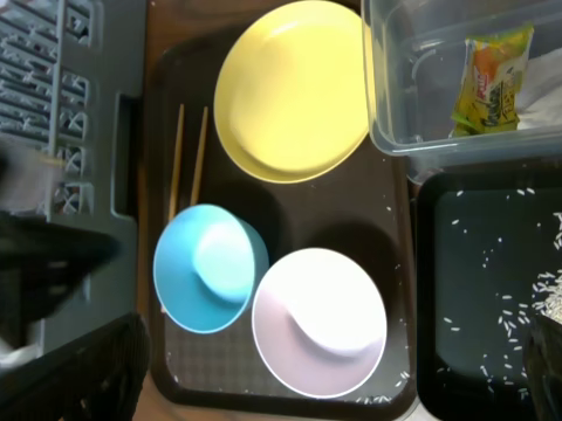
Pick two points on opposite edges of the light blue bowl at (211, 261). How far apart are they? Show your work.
True size ≈ 11.7 cm
Edges: (177, 322), (233, 215)
Size in pixels = √((233 - 177)² + (322 - 215)²) = 121 px
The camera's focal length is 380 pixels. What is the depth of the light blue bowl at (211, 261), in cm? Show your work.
Distance from the camera = focal length · true size / size in pixels = 380 · 11.7 / 121 = 36.7 cm
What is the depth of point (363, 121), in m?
0.357
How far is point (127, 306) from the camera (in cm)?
43.6
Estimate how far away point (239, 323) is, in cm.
38.8
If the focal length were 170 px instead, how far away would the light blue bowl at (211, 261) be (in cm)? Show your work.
Distance from the camera = focal length · true size / size in pixels = 170 · 11.7 / 121 = 16.4 cm
